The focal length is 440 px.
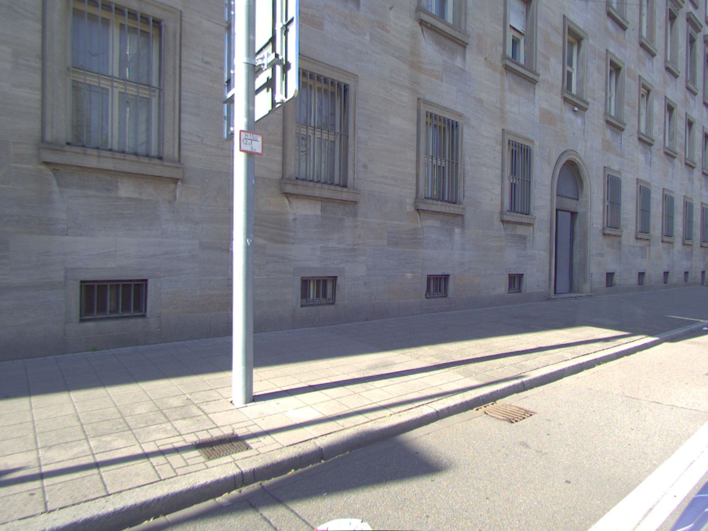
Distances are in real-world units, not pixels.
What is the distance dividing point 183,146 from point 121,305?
7.84 feet

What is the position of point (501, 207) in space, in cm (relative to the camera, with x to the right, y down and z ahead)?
(400, -152, 1175)

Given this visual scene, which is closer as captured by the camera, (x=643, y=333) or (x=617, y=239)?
(x=643, y=333)

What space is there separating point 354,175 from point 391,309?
2.80m

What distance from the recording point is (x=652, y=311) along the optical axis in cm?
1147

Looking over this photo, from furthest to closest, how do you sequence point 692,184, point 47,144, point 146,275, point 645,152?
point 692,184, point 645,152, point 146,275, point 47,144

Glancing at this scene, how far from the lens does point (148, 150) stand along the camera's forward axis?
664cm

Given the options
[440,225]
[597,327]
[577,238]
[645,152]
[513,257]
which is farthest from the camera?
[645,152]

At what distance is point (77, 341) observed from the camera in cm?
589

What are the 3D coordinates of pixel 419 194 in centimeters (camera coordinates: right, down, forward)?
(147, -151, 970)

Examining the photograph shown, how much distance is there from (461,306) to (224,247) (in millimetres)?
6121

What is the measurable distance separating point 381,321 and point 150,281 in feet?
13.8

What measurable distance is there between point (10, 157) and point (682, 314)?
557 inches

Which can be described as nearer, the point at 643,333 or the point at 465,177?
the point at 643,333

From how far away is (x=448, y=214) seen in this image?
10410mm

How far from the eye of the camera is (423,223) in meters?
9.89

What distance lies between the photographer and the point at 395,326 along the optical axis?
8266 millimetres

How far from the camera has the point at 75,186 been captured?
583cm

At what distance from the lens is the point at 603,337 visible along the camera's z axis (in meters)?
7.85

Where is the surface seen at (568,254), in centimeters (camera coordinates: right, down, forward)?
(729, -36, 1462)

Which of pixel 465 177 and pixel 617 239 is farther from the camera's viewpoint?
pixel 617 239

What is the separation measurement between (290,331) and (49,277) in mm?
3430

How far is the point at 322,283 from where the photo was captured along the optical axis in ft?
27.6
